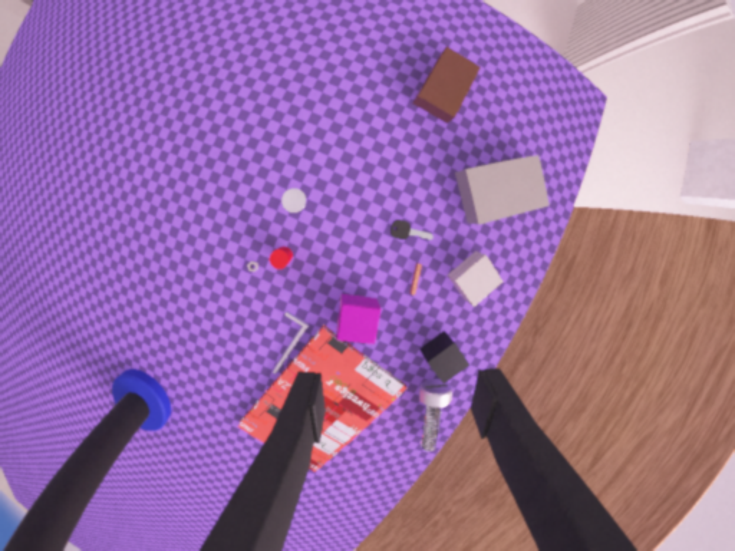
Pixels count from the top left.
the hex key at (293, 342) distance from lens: 330 mm
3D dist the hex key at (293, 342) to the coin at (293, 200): 148 mm
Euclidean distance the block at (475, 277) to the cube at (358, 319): 126 mm
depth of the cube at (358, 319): 297 mm
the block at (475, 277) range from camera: 311 mm
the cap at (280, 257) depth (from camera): 286 mm
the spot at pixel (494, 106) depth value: 300 mm
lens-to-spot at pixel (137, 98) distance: 259 mm
